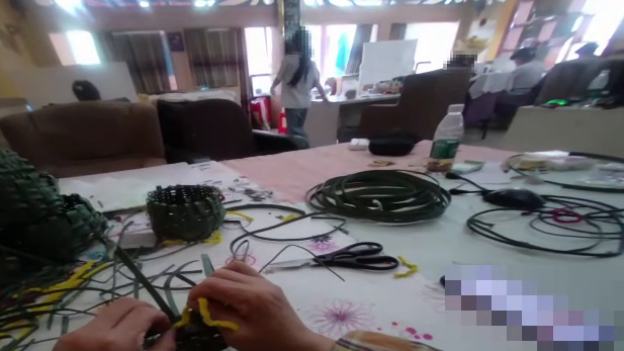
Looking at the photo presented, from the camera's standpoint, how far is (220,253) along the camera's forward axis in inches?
20.57

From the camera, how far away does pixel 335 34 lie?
7046 millimetres

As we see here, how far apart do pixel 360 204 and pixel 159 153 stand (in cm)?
138.3

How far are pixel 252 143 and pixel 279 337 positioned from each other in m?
1.859

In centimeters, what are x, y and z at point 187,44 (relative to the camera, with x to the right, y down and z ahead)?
(-184.1, -239.6, 521.5)

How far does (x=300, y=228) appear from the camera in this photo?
61.9cm

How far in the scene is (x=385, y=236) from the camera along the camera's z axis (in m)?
0.608

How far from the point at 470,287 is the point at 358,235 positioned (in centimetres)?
23.2

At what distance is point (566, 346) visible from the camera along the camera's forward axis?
1.154 feet

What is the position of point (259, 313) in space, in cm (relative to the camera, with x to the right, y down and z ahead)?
(-3.7, 13.7, 21.3)

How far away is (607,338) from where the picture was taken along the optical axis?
0.350 metres

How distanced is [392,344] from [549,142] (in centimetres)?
243.7

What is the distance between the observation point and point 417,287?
1.419ft

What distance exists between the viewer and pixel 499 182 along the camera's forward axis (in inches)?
36.63

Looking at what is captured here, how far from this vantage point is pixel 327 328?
1.102ft

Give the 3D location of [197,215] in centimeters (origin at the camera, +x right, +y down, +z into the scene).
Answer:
(-20.1, 8.7, 53.6)
